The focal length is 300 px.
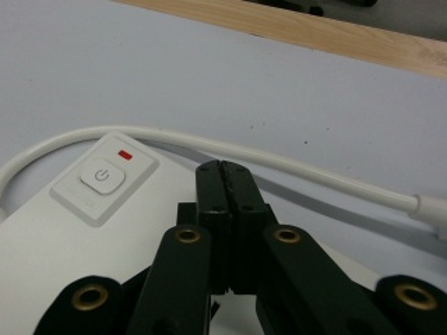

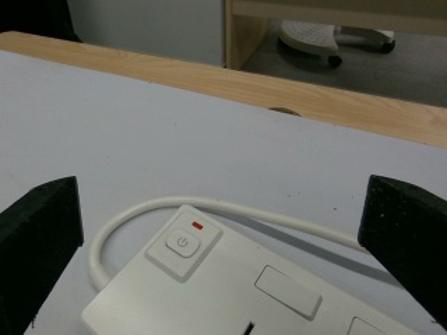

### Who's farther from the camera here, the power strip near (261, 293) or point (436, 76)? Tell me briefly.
point (436, 76)

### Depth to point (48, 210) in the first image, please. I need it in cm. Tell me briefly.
It's about 11.1 centimetres away.

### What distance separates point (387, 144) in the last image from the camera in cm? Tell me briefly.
26.5 centimetres, roughly.

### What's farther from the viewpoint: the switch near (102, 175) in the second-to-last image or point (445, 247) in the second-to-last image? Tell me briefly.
The more distant is point (445, 247) in the second-to-last image.

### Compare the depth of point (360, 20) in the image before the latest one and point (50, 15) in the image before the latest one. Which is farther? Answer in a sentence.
Point (360, 20) in the image before the latest one lies farther out.

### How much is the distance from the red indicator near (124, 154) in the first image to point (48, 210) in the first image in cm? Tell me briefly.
The distance is about 3.8 centimetres.

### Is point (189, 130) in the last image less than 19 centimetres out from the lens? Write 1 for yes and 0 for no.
0

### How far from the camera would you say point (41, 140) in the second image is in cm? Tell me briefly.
Approximately 27.3 centimetres.

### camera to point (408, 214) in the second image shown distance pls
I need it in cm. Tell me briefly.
Depth: 8.5 centimetres.

